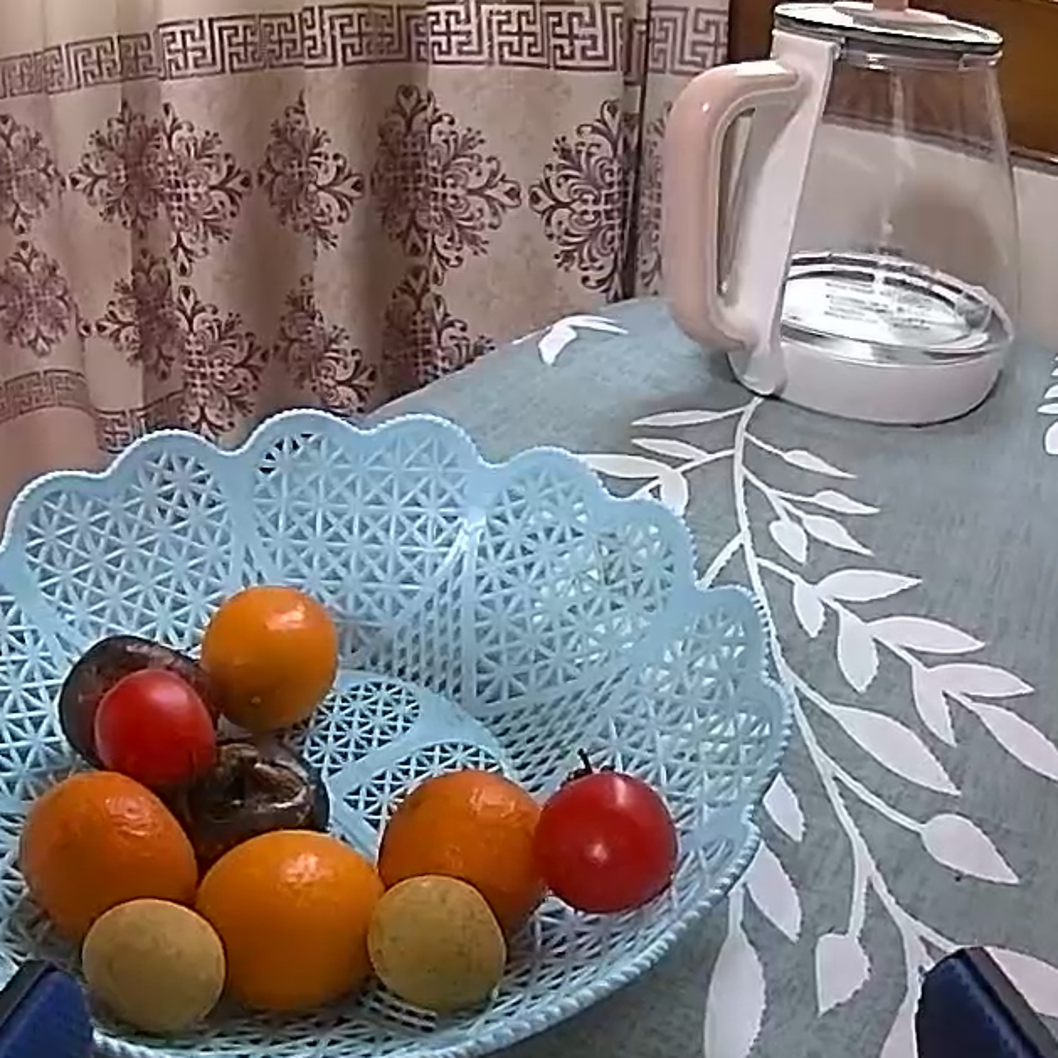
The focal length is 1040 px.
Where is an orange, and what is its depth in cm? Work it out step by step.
Position in the image: (293, 899)
Endpoints: (267, 834), (328, 1004)
Size in pixels = √((328 - 267)² + (1004 - 834)²) = 181 px
Actual size ≈ 3.6 cm
Distance from the camera = focal length × actual size / size in pixels = 1040 × 3.6 / 181 = 20.7 cm
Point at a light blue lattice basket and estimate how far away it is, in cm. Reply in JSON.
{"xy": [527, 618], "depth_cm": 30.1}
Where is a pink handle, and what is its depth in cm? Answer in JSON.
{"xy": [695, 132], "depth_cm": 37.8}
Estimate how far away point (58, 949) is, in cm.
20.0
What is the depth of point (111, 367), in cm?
101.0
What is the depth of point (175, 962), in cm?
17.5
